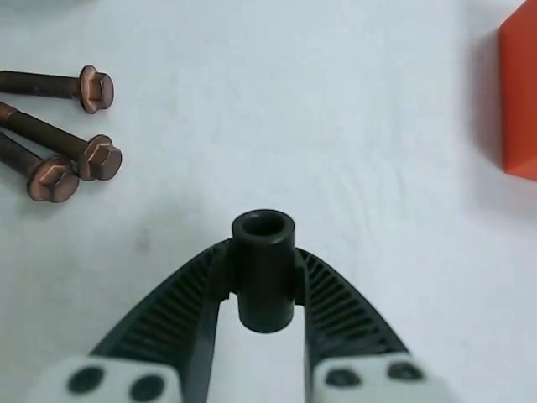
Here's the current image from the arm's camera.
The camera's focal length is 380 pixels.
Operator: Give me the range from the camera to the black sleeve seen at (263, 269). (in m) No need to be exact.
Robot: 0.12
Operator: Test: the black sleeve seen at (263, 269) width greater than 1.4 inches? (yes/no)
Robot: no
